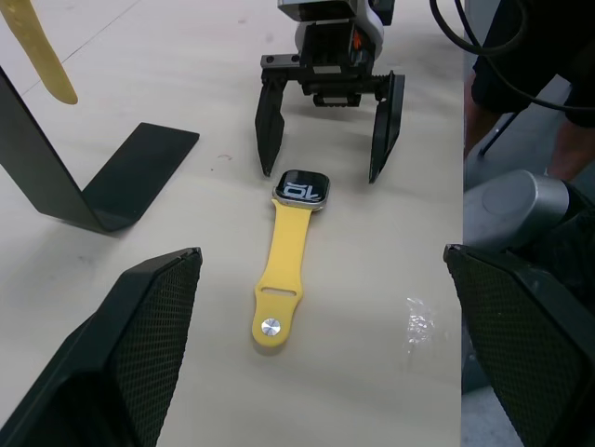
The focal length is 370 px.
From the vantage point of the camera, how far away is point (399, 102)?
244mm

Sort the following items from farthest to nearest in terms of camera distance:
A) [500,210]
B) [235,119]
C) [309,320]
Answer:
[500,210]
[235,119]
[309,320]

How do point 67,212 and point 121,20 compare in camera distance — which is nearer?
point 67,212

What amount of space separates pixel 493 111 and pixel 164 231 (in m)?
0.844

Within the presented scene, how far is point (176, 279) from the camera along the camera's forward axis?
0.277ft

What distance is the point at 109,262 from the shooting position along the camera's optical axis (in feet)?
0.776

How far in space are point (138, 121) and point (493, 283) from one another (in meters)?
0.331

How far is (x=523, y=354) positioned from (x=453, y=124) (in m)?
0.286

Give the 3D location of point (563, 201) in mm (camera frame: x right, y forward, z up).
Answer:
(274, 360, 20)

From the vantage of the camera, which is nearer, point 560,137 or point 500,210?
point 500,210

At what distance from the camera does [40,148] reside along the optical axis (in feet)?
0.575

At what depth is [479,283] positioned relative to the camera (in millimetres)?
83

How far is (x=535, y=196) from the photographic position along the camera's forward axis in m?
0.367

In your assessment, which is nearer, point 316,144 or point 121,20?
point 316,144

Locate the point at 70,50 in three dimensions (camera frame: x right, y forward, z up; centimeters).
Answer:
(-25.6, 41.5, 19.7)

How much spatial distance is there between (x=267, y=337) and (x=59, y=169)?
0.138 metres

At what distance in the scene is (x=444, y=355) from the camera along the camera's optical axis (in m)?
0.195

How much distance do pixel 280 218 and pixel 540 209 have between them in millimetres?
288

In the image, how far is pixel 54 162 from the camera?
18.1cm

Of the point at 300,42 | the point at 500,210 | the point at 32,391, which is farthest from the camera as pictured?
the point at 500,210

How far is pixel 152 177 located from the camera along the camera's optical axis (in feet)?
0.918

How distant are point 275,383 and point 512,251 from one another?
1.111 feet

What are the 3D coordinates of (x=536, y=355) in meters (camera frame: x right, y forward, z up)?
(0.046, 0.066, -0.025)
